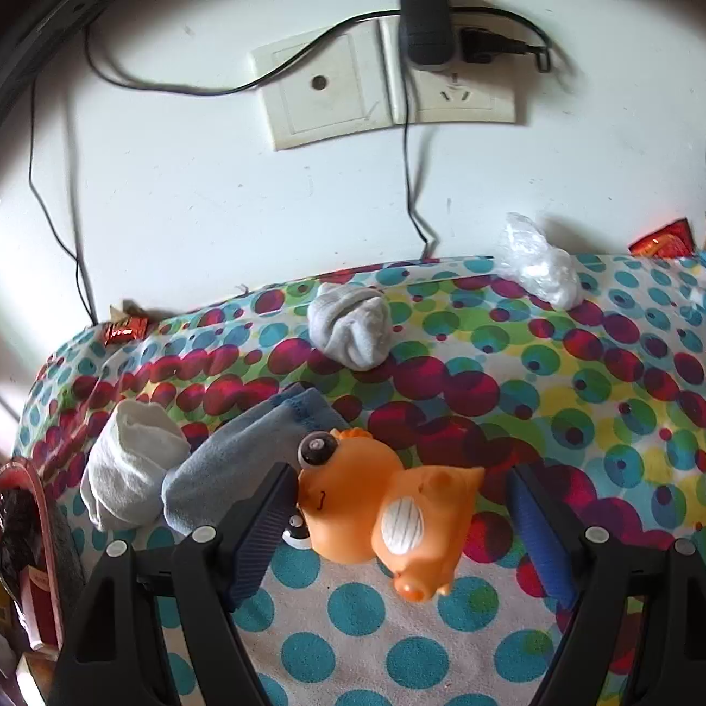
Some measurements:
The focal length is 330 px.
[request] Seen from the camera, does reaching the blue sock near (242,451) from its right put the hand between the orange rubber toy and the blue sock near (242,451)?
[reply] yes
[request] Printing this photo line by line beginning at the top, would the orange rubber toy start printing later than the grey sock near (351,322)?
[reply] yes
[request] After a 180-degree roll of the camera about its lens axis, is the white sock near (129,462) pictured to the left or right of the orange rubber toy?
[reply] right
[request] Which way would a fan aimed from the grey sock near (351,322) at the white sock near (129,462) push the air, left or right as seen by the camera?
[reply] left
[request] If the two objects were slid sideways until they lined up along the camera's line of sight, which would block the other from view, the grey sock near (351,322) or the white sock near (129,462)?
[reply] the white sock
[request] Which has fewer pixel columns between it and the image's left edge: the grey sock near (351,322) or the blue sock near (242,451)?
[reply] the blue sock
